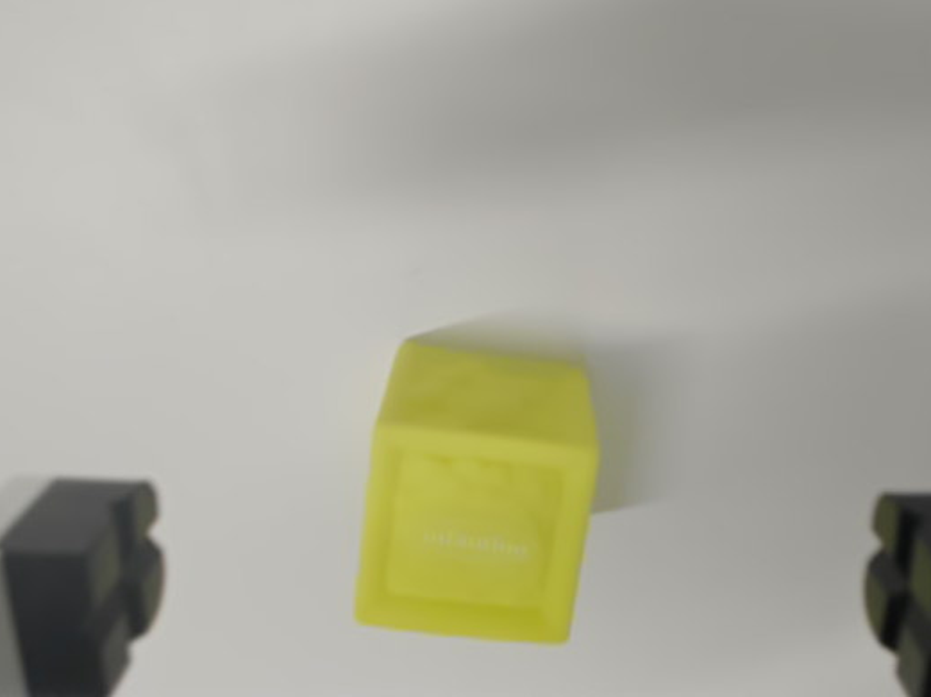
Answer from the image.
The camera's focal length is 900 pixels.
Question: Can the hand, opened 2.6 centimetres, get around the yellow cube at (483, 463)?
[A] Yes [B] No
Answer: [B] No

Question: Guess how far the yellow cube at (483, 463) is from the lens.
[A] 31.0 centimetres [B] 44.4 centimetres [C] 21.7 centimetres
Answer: [C] 21.7 centimetres

